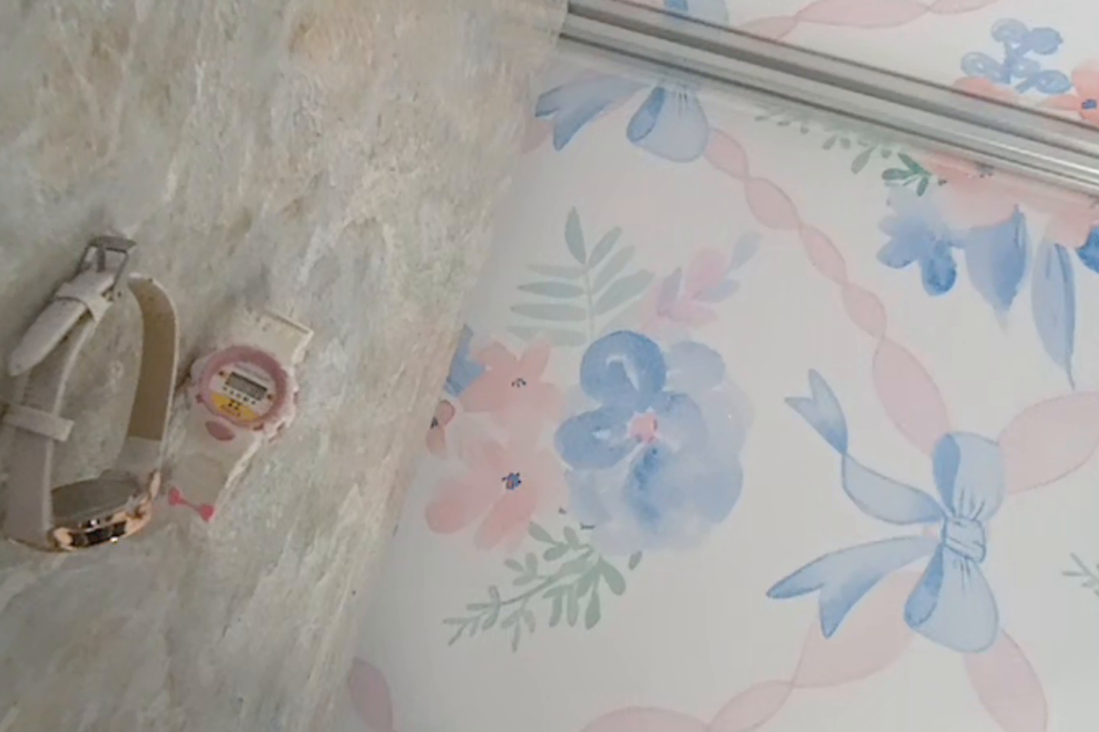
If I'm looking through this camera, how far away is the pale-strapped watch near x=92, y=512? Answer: About 25.9 cm from the camera.
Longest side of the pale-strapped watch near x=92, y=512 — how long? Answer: Around 7.0 cm long.
